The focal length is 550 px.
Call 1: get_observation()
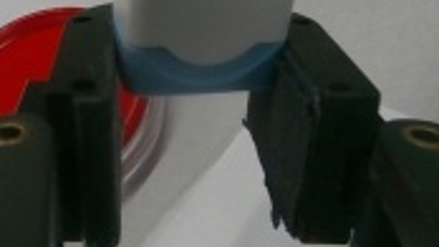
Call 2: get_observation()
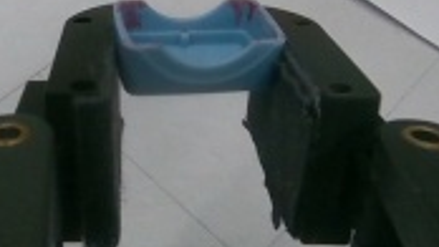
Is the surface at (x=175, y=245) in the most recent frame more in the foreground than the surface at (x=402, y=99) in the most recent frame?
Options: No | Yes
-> Yes
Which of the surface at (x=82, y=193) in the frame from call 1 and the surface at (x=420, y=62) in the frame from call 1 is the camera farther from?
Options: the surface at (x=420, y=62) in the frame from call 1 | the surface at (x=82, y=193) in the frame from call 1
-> the surface at (x=420, y=62) in the frame from call 1
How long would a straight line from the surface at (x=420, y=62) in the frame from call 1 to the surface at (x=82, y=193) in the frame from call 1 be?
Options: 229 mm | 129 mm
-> 129 mm
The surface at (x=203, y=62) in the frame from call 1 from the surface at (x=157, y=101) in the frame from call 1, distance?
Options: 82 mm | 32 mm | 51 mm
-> 82 mm
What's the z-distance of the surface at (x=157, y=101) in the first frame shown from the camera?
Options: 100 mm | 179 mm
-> 179 mm
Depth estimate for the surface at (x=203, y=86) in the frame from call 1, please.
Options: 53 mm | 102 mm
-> 102 mm
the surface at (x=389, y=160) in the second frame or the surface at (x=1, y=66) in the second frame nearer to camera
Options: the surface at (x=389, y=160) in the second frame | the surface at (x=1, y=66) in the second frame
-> the surface at (x=389, y=160) in the second frame
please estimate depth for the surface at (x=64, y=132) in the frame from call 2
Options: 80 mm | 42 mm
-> 80 mm
